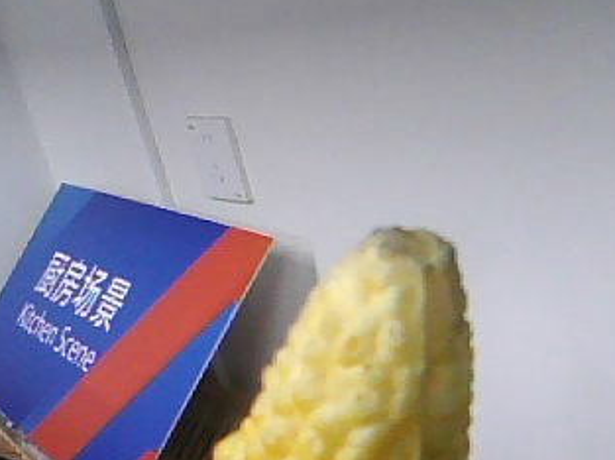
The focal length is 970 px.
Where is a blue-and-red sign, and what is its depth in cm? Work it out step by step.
Location: (97, 343)
Endpoints: (40, 446), (166, 211)
Apparent span = √((166 - 40)² + (446 - 211)²) = 267 px
Actual span ≈ 28.9 cm
Depth = focal length · actual span / apparent span = 970 · 28.9 / 267 = 105.0 cm
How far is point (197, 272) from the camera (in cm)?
95.9
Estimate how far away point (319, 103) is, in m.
0.818
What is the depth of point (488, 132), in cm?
67.9
